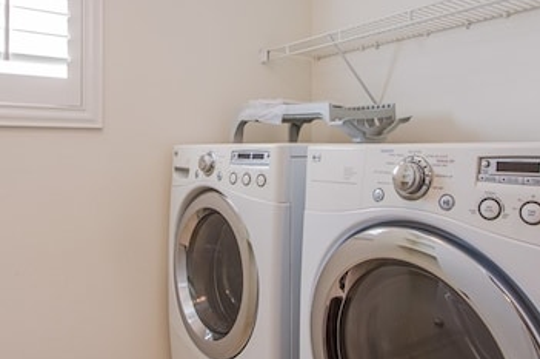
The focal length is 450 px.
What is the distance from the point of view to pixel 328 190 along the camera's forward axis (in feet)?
3.61

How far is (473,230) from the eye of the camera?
0.84m

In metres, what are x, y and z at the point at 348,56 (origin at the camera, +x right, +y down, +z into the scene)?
(0.36, -0.58, 2.08)

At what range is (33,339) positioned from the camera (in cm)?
157

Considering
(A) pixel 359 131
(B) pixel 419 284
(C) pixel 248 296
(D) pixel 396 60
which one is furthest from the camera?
(D) pixel 396 60

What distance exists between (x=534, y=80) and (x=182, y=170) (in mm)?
1237

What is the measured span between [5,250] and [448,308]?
1.38 meters

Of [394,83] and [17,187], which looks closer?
[17,187]

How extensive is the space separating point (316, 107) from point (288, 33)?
0.80 meters

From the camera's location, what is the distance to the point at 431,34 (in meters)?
1.75

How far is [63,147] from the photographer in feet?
5.18

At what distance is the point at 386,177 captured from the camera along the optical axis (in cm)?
98

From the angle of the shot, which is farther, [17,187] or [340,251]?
[17,187]

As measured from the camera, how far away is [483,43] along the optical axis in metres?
1.59

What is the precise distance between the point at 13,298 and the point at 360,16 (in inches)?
70.5

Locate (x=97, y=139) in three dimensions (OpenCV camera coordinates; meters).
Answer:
(-0.66, -0.15, 1.65)

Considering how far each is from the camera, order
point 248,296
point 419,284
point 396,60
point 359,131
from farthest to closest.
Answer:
1. point 396,60
2. point 359,131
3. point 248,296
4. point 419,284

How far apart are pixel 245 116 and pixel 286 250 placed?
700 millimetres

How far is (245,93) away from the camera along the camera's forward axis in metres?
2.04

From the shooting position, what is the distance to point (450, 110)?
1704mm

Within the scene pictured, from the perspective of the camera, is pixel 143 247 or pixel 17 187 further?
pixel 143 247

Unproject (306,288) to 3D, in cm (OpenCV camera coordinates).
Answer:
(9, 27, 114)

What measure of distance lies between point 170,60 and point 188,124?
274mm
